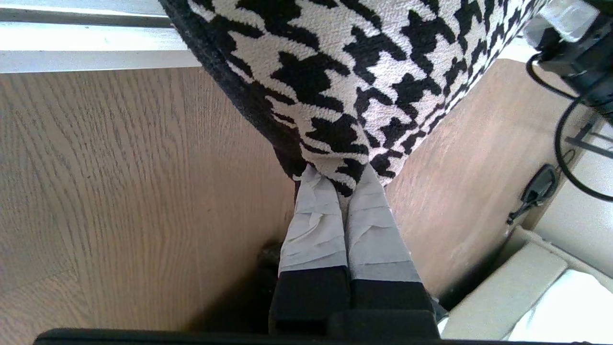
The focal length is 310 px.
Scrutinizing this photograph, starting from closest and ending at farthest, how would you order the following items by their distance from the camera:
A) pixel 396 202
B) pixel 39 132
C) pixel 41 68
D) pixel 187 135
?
pixel 41 68
pixel 39 132
pixel 187 135
pixel 396 202

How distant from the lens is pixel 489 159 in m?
1.09

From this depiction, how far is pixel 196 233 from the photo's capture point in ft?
1.35

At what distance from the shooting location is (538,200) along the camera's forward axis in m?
1.58

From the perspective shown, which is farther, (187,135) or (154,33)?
(187,135)

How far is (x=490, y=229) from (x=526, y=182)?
0.30 metres

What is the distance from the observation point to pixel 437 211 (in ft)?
3.27

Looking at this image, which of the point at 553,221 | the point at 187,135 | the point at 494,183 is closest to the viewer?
the point at 187,135

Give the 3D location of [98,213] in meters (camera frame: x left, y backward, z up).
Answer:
(0.216, -0.319, -0.038)

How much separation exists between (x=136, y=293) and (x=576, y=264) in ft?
7.05

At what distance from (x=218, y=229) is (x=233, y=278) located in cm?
11.2

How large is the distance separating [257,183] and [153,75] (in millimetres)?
198

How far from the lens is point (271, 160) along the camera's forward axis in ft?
1.45

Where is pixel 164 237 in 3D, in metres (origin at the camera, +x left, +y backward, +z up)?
(0.177, -0.384, -0.075)

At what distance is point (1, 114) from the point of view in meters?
0.24

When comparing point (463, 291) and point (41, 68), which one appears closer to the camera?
point (41, 68)

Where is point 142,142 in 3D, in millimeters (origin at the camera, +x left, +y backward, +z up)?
(168, -316, 36)

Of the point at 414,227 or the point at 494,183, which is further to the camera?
the point at 494,183

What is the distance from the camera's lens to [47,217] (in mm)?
291

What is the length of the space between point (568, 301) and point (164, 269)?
1951 millimetres

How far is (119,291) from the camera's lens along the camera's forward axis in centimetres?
37.6

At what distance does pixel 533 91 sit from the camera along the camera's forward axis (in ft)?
3.36

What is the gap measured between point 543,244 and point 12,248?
222.2 cm
